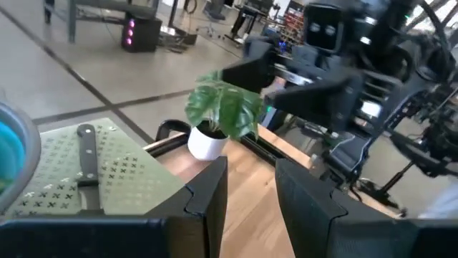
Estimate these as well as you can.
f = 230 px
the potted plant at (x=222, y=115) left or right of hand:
left
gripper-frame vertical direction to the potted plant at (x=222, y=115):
down
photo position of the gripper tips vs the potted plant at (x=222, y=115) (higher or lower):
lower
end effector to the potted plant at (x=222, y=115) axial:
34.6 centimetres
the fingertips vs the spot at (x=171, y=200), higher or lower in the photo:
higher
